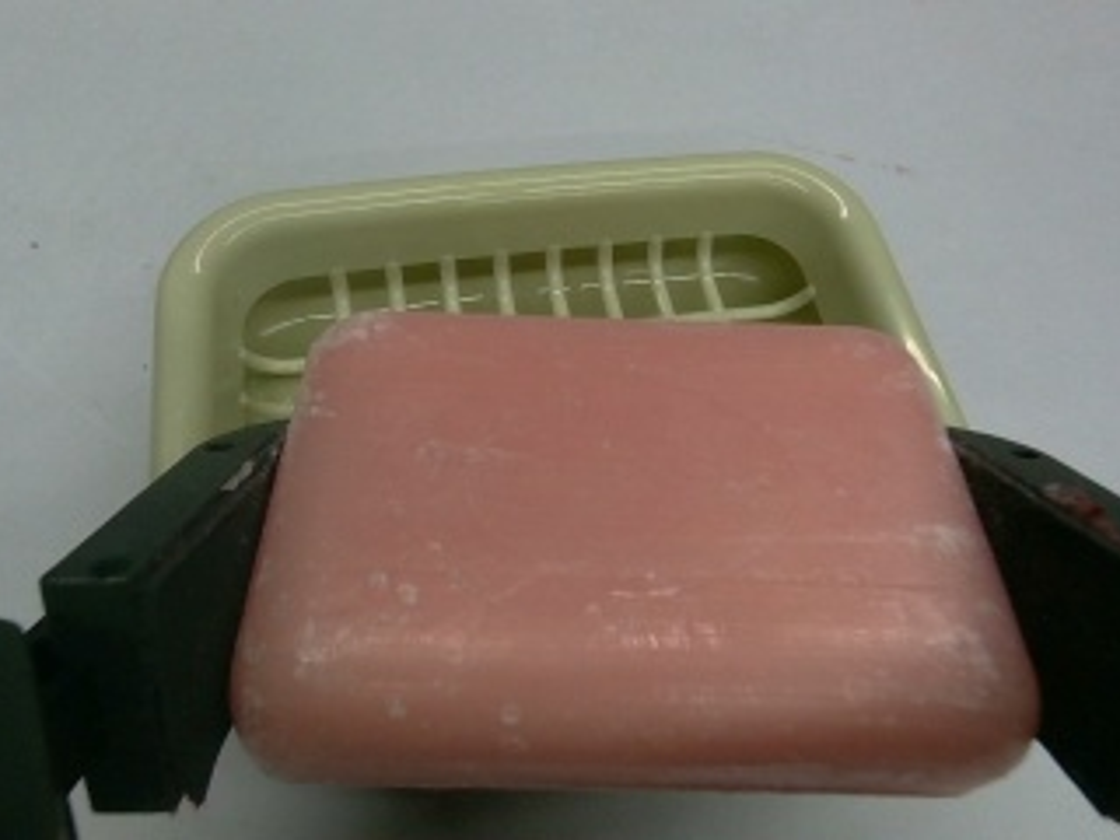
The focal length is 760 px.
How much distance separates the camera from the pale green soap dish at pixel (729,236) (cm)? I'd estimate 14.4 centimeters.
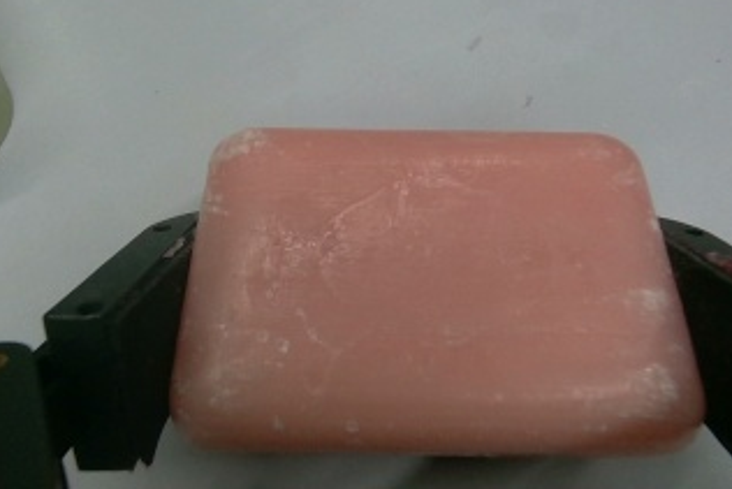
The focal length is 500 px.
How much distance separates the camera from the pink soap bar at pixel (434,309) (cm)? I'd estimate 6.4 centimeters.
